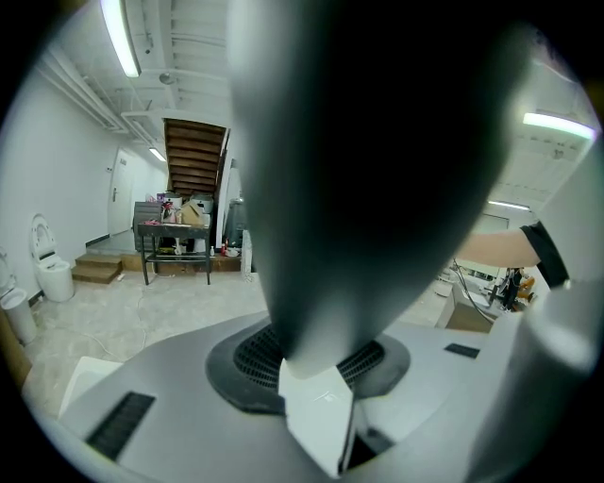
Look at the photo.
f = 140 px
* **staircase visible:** Yes.
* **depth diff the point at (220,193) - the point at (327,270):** 7.5 feet.
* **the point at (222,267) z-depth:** 7.7 feet.
